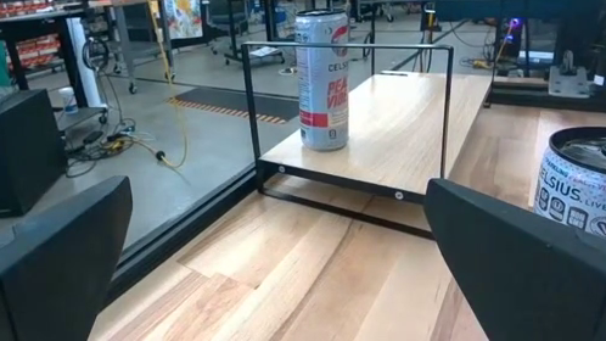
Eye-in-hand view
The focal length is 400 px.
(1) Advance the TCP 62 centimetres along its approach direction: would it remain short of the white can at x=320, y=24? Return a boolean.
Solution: false
